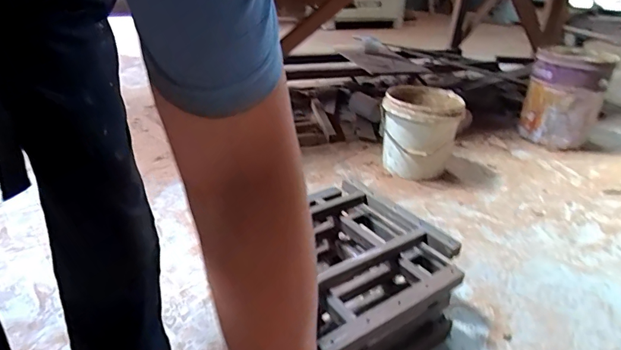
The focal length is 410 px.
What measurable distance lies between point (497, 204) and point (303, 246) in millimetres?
1224

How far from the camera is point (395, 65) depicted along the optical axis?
196.4cm

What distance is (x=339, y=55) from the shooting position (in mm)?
2209

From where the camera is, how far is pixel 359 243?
2.920 ft

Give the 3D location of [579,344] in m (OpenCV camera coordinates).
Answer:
(0.548, 0.343, 0.834)

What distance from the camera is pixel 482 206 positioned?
50.65 inches

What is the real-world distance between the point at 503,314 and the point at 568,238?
422 millimetres

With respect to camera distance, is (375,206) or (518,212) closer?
(375,206)

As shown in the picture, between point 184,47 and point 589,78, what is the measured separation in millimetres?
1751

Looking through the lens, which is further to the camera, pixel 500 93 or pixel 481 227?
pixel 500 93

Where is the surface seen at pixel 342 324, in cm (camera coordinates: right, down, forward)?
(5.1, 23.7, 65.4)

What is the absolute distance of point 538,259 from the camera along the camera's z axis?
42.10 inches

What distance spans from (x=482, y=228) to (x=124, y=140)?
102.2 centimetres

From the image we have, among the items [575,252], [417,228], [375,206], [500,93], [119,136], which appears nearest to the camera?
[119,136]

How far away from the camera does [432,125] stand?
1289mm

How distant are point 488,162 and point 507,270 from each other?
2.090 feet

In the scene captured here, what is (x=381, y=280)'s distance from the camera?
81.6cm

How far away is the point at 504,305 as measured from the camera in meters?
0.919

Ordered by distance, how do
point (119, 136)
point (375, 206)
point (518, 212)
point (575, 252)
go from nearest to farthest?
point (119, 136)
point (375, 206)
point (575, 252)
point (518, 212)

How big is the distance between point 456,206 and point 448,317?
19.82 inches

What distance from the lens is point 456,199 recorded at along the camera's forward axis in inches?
51.27

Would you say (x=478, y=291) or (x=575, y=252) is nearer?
(x=478, y=291)

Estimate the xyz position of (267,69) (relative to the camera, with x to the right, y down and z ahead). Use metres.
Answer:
(-0.025, -0.061, 0.234)
